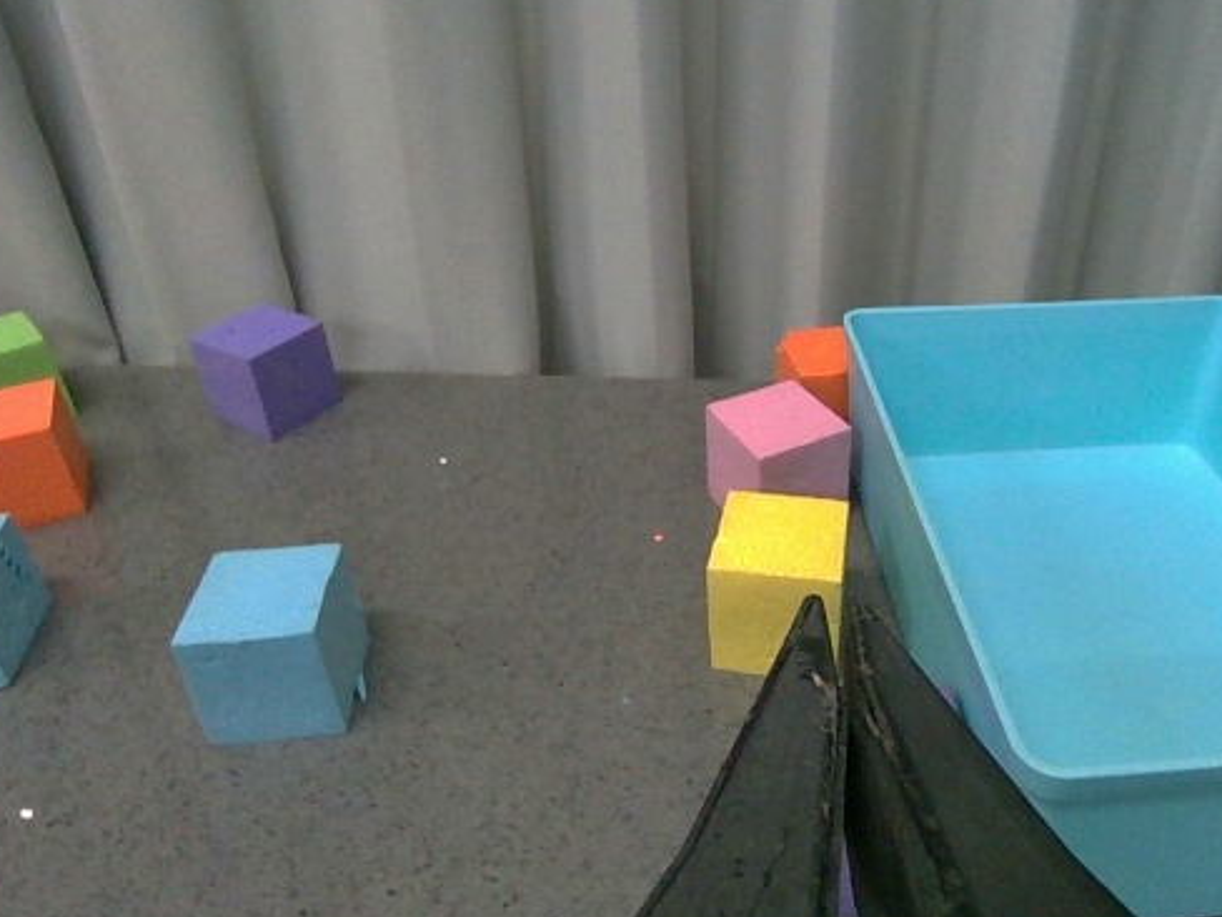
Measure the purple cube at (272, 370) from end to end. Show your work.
Actual span ≈ 8.2 cm
Edge pixels: (206, 393), (329, 351)
Span in the image = √((329 - 206)² + (393 - 351)²) = 130 px
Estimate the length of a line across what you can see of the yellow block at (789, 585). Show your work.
Actual span ≈ 5.9 cm
Edge pixels: (706, 579), (841, 589)
Span in the image = √((841 - 706)² + (589 - 579)²) = 135 px
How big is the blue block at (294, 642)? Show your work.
Actual span ≈ 8.5 cm
Edge pixels: (174, 652), (366, 637)
Span in the image = √((366 - 174)² + (652 - 637)²) = 193 px
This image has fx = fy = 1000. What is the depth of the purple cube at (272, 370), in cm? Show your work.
Depth = focal length × actual span / span in the image = 1000 × 8.2 / 130 = 63.1 cm
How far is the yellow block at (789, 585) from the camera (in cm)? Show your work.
Depth = focal length × actual span / span in the image = 1000 × 5.9 / 135 = 43.7 cm
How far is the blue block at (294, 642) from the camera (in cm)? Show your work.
Depth = focal length × actual span / span in the image = 1000 × 8.5 / 193 = 44.0 cm
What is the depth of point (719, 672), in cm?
46.7
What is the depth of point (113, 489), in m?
0.600
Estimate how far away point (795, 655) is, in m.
0.088
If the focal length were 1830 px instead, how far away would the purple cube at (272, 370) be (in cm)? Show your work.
Depth = focal length × actual span / span in the image = 1830 × 8.2 / 130 = 115.4 cm
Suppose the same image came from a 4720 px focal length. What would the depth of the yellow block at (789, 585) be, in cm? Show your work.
Depth = focal length × actual span / span in the image = 4720 × 5.9 / 135 = 206.3 cm
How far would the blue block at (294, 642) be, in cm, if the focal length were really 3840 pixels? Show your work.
Depth = focal length × actual span / span in the image = 3840 × 8.5 / 193 = 169.1 cm
